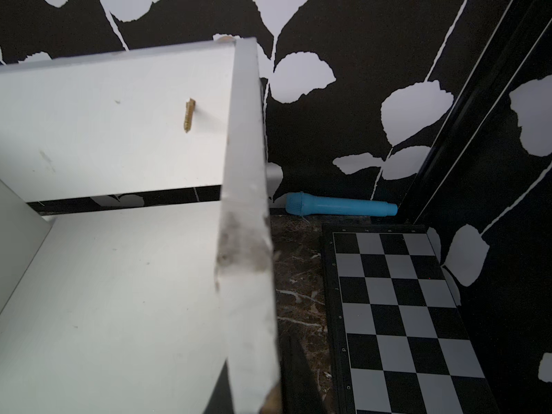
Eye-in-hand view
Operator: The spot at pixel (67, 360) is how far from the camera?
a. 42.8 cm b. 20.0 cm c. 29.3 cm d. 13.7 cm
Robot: d. 13.7 cm
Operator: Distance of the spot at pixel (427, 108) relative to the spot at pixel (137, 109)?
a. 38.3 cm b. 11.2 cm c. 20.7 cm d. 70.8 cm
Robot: a. 38.3 cm
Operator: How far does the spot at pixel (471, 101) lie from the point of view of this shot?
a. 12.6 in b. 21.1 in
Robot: a. 12.6 in
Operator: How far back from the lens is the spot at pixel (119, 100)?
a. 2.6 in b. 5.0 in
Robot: b. 5.0 in
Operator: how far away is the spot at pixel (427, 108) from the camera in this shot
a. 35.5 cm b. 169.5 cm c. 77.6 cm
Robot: a. 35.5 cm
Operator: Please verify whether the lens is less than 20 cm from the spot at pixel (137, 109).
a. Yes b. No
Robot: a. Yes
